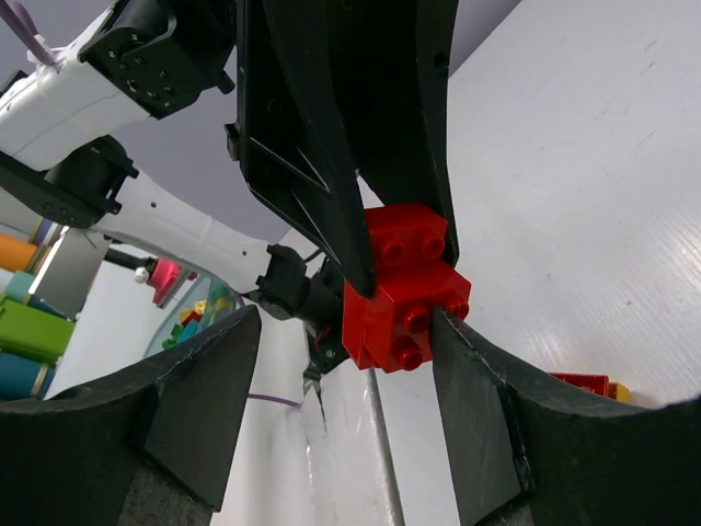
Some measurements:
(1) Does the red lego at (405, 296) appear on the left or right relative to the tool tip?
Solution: right
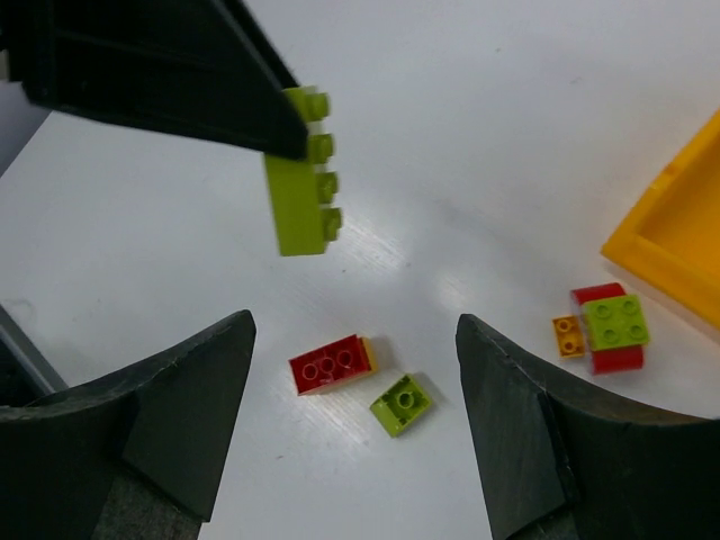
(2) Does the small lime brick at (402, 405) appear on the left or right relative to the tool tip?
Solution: right
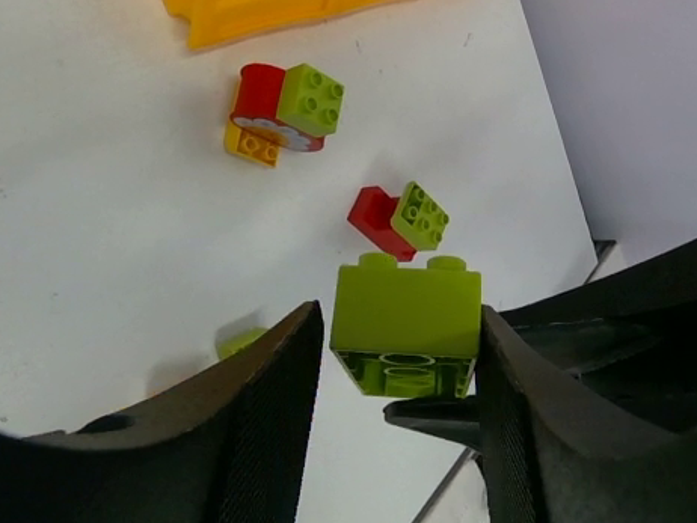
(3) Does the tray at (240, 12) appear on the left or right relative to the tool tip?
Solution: left
